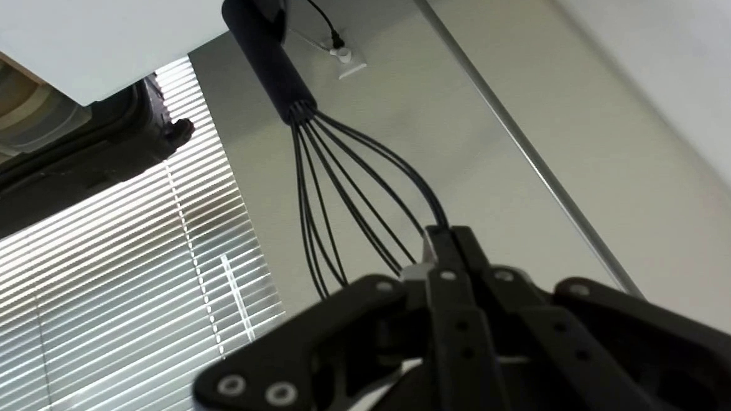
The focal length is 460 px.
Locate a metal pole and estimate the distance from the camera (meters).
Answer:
(533, 153), 0.573 meters

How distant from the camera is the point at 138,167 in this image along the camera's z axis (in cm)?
105.3

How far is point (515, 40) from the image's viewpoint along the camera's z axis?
0.997 meters

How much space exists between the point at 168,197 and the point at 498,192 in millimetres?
743

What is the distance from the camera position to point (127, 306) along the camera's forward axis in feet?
3.301

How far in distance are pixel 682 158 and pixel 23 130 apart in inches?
43.09

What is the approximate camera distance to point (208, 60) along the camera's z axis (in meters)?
1.109

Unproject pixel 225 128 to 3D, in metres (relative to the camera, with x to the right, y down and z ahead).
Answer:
(-0.321, -0.177, 1.049)

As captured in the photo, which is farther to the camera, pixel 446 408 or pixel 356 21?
pixel 356 21

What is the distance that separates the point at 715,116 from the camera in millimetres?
767

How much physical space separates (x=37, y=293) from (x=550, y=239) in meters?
1.131

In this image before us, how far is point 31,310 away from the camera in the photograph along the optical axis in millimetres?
1052

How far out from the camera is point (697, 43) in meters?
0.726

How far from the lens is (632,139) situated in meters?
0.886

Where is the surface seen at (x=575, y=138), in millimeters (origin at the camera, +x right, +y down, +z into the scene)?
(420, -135, 909)

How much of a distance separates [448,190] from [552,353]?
0.833 meters

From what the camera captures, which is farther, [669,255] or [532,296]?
[669,255]

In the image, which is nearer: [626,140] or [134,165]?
[626,140]
